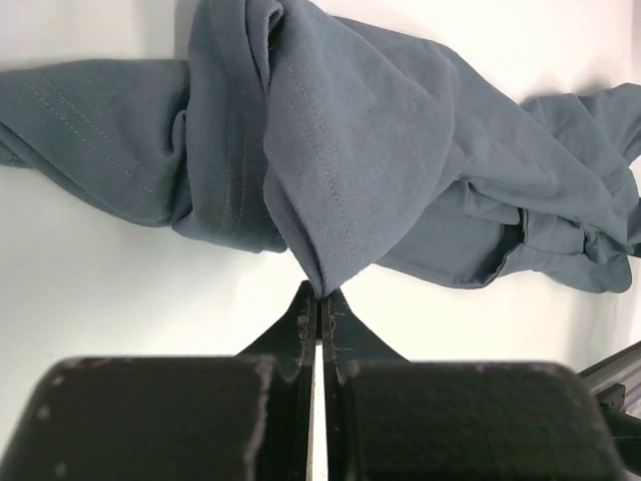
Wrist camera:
distance the cloth at [341, 150] to pixel [205, 138] ... 60 mm.
pixel [58, 309] depth estimate ... 154 mm.
Euclidean distance pixel [358, 296] to pixel [16, 37] ... 200 mm.
